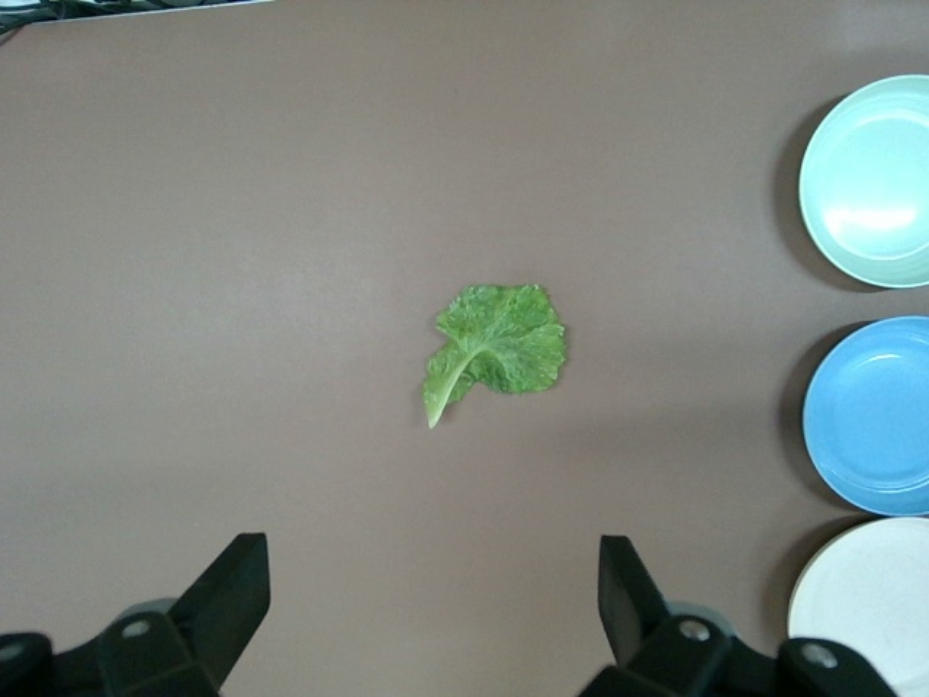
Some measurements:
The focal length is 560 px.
approach-axis distance from the gripper tips to the lettuce (centimetres): 40
the lettuce in-plane end effector correction (centimetres; count right and down as positive): (3, -4)
